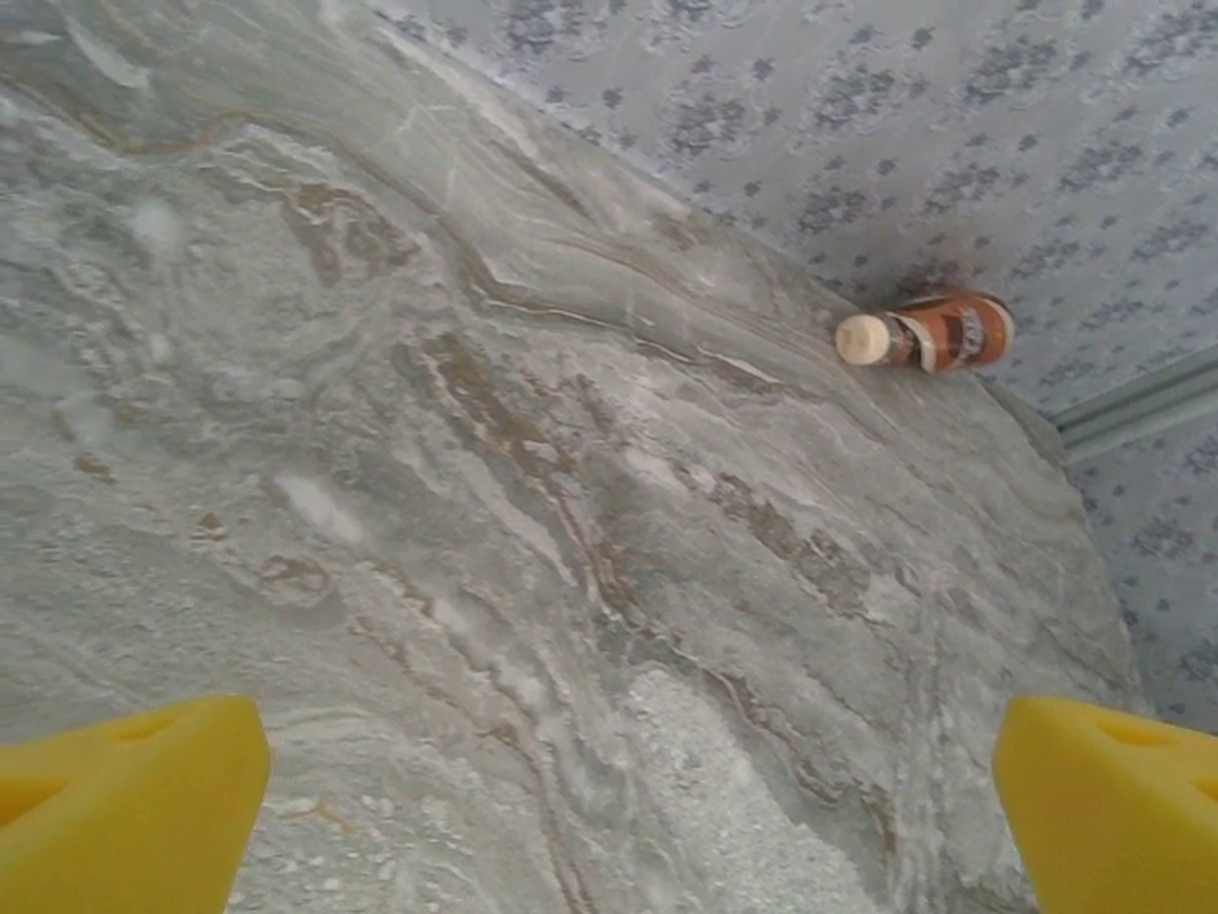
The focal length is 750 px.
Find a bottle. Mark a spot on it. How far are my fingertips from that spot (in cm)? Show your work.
Where the fingertips would meet: at (628, 739), depth ≈ 9.3 cm
Bottle: at (933, 337), depth ≈ 51.3 cm
Ahead = object depth - fingertip depth = 51.3 - 9.3 = 42.0 cm
Right of the fingertips ≈ 21.6 cm
Down from the fingertips ≈ -11.8 cm
Distance = √(ahead² + right² + down²) = √(42.0² + 21.6² + (-11.8)²) = 48.7 cm
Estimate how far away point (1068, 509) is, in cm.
65.6
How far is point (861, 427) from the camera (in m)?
0.49
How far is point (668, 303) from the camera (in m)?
0.41
